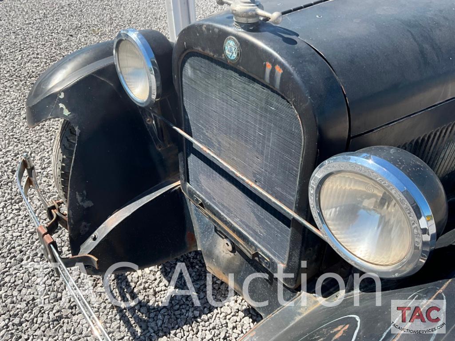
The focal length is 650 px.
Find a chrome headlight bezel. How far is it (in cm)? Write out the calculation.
Pixel: (399, 194)
Endpoints: (328, 159), (426, 258)
Span in the image = √((426 − 328)² + (258 − 159)²) = 139 px
Actual span ≈ 25.6 cm
Distance from the camera = focal length × actual span / span in the image = 650 × 25.6 / 139 = 119.7 cm
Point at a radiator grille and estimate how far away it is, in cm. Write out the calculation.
Pixel: (243, 147)
Endpoints: (205, 56), (285, 260)
Span in the image = √((285 − 205)² + (260 − 56)²) = 219 px
Actual span ≈ 51.0 cm
Distance from the camera = focal length × actual span / span in the image = 650 × 51.0 / 219 = 151.4 cm
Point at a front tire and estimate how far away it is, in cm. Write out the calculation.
Pixel: (63, 158)
Endpoints: (60, 197), (66, 121)
Span in the image = √((66 − 60)² + (197 − 121)²) = 76 px
Actual span ≈ 21.6 cm
Distance from the camera = focal length × actual span / span in the image = 650 × 21.6 / 76 = 184.7 cm
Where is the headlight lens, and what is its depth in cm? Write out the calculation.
Pixel: (379, 209)
Endpoints: (315, 169), (434, 244)
Span in the image = √((434 − 315)² + (244 − 169)²) = 141 px
Actual span ≈ 26.6 cm
Distance from the camera = focal length × actual span / span in the image = 650 × 26.6 / 141 = 122.6 cm
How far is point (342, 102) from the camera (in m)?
1.307
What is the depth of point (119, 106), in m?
1.757
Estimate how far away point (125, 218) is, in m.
1.750
